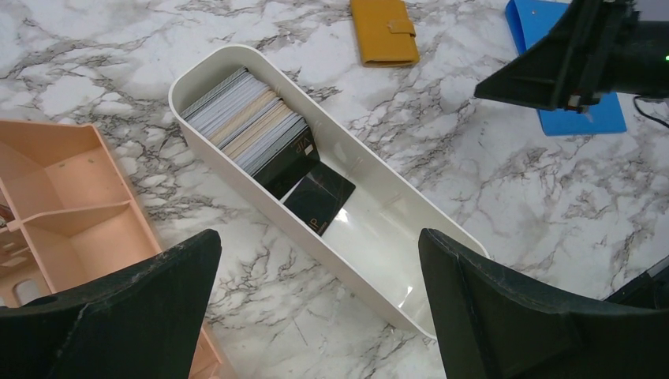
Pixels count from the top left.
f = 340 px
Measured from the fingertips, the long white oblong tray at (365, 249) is 0.24 m away.
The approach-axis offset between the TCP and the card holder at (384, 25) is 0.38 m.
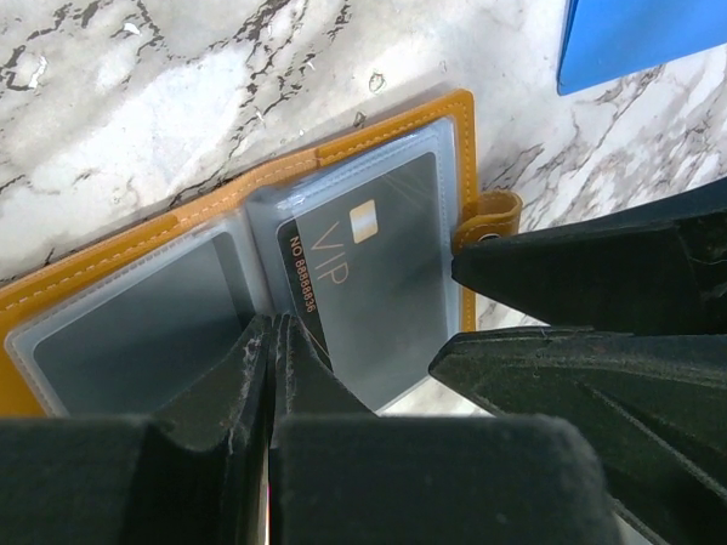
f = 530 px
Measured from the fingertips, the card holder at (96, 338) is 0.05 m away.
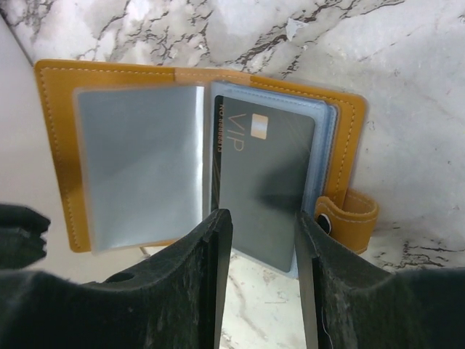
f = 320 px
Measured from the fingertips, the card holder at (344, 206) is 0.04 m away.
